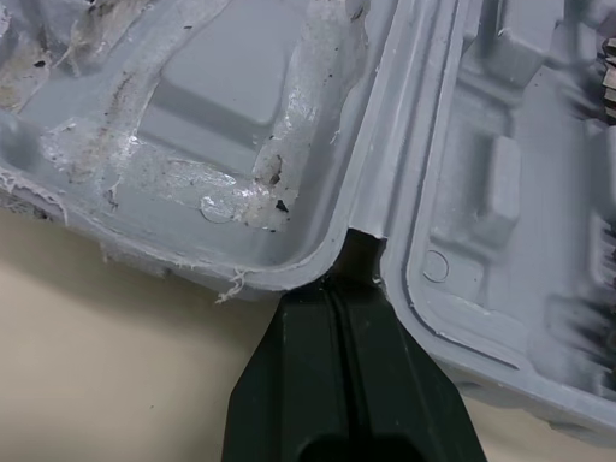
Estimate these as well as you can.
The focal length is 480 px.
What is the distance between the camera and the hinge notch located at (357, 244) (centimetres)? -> 9.2
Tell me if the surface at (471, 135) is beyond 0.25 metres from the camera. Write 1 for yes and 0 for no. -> 0
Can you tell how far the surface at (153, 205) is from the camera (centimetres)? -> 9.8
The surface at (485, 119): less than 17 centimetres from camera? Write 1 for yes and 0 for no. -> 1
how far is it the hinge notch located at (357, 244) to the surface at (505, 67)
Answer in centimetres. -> 8.3
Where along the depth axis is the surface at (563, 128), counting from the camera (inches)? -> 5.6
